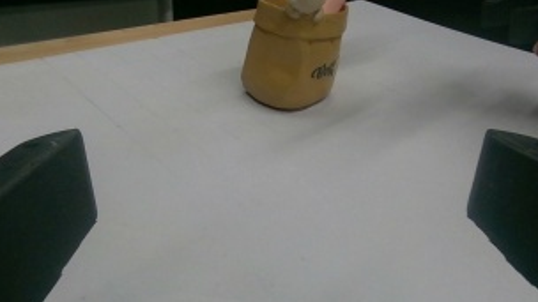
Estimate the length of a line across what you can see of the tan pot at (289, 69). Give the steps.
True span ≈ 7.2 cm
Edges: (280, 109), (301, 18)
Span in the image = √((301 − 280)² + (109 − 18)²) = 93 px
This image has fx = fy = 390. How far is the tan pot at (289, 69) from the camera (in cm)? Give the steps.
Distance from the camera = focal length × true span / span in the image = 390 × 7.2 / 93 = 30.2 cm
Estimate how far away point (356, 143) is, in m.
0.291
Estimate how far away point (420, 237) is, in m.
0.216
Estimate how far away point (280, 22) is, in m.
0.283
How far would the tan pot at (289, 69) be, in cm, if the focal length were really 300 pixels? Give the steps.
Distance from the camera = focal length × true span / span in the image = 300 × 7.2 / 93 = 23.2 cm
